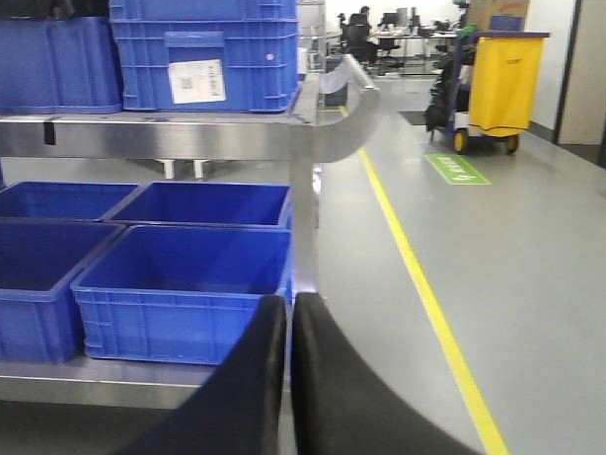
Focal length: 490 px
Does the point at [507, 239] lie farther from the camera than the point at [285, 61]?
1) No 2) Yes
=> 2
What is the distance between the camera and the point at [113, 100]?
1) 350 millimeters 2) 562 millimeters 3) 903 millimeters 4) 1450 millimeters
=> 3
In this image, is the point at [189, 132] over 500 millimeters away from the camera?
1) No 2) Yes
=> 2
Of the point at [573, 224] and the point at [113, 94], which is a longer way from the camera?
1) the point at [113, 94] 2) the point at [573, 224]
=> 2
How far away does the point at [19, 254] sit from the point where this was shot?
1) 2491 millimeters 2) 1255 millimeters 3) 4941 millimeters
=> 2
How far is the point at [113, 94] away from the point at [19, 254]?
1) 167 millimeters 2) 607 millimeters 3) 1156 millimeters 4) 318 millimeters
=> 2
